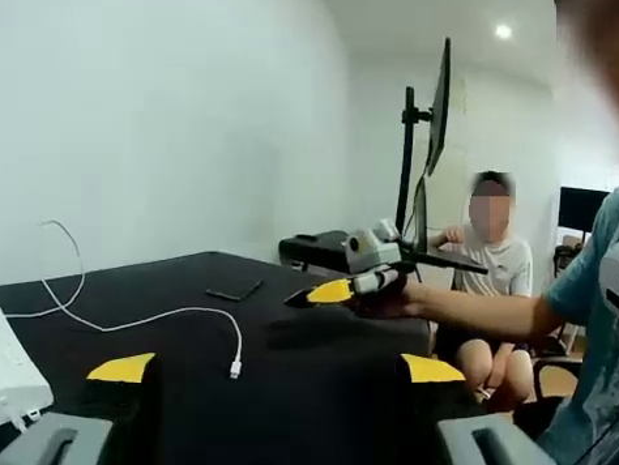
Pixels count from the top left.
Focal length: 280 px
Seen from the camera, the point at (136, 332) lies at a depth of 31 cm.
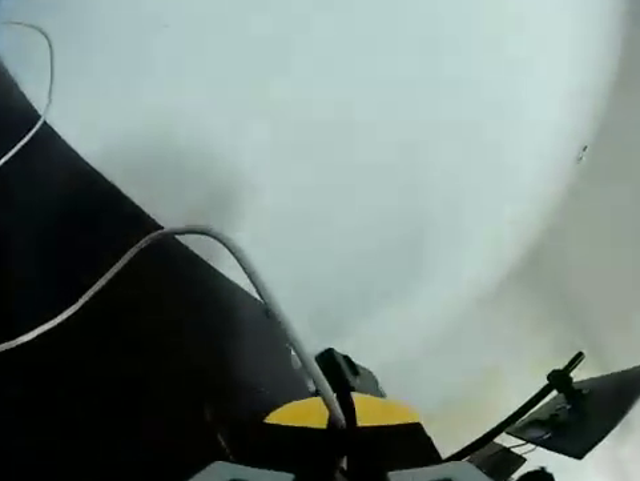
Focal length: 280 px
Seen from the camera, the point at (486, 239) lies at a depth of 103 cm.
